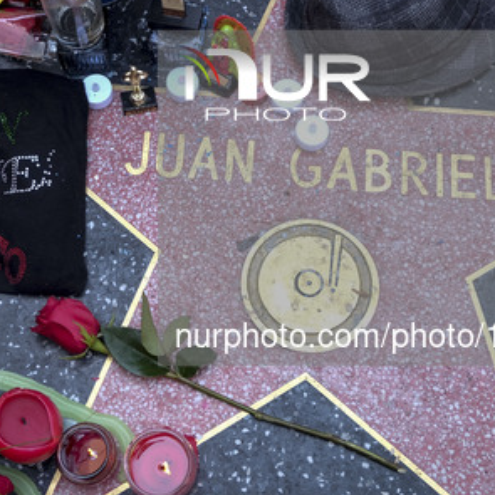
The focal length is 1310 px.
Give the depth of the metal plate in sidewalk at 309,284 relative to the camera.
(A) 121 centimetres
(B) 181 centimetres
B
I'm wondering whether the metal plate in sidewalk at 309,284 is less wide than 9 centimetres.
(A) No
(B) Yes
A
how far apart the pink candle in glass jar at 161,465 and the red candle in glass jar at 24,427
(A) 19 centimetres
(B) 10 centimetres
A
